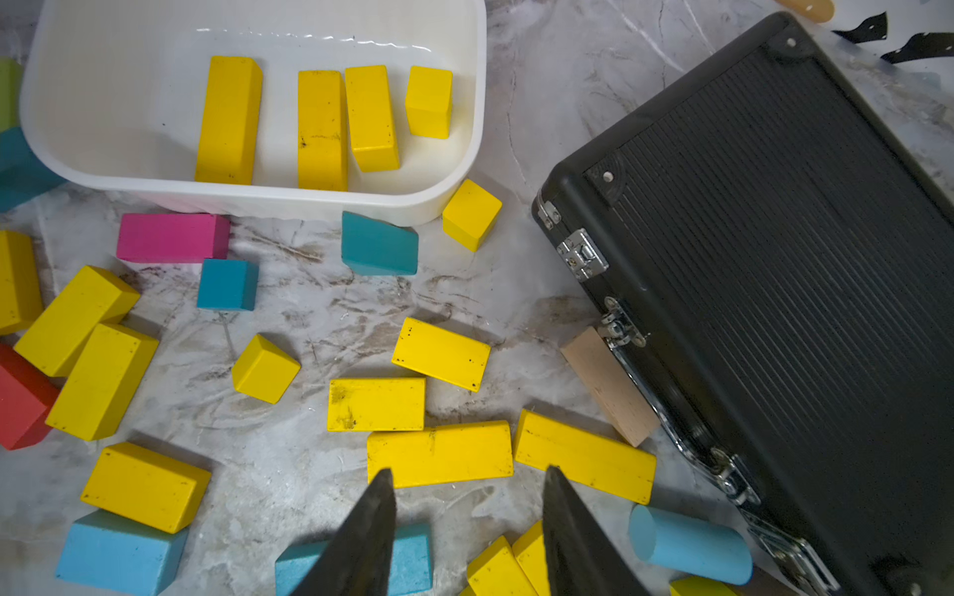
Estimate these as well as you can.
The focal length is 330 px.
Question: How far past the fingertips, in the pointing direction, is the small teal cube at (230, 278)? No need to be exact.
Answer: 14 centimetres

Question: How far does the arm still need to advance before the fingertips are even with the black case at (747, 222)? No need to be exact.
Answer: 13 centimetres

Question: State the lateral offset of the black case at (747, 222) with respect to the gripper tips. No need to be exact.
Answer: right 16 centimetres

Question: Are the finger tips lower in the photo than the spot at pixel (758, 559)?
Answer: no

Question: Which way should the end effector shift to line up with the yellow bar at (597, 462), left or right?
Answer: right

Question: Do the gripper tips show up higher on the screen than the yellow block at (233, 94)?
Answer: no

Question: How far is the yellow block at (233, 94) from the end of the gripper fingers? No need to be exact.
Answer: 28 centimetres

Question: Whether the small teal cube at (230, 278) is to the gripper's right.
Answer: no

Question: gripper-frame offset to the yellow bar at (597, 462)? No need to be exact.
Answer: right 8 centimetres, down 10 centimetres and forward 9 centimetres

